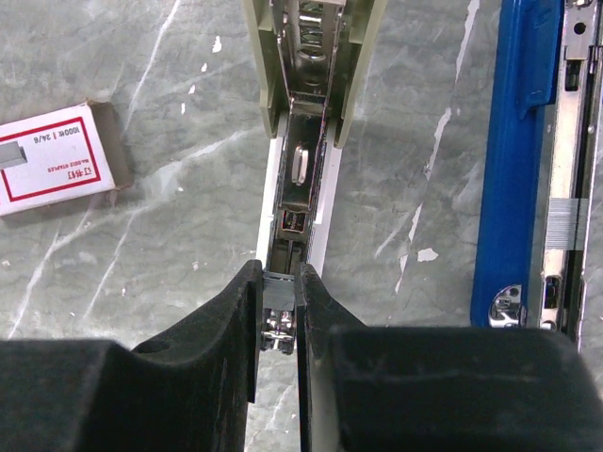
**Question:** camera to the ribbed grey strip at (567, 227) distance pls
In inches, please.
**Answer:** 6

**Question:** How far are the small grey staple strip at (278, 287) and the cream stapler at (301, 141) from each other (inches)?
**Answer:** 2

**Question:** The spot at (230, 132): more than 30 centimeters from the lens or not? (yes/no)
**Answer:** No

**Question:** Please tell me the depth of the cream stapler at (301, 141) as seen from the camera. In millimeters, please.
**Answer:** 136

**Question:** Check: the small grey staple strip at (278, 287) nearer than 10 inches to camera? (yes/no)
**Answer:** Yes

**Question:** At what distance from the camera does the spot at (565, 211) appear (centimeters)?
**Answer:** 15

